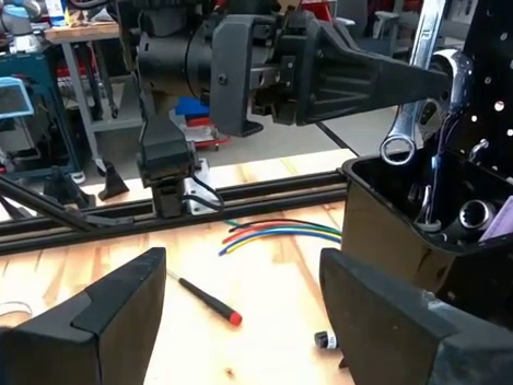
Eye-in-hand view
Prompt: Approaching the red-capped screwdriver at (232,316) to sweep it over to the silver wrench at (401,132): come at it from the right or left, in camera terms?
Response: left

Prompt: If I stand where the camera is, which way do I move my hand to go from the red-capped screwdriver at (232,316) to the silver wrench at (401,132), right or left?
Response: right

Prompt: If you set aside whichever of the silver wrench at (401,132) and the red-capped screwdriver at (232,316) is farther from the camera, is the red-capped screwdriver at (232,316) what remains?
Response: no

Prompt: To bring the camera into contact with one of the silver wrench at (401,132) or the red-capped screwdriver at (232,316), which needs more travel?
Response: the red-capped screwdriver

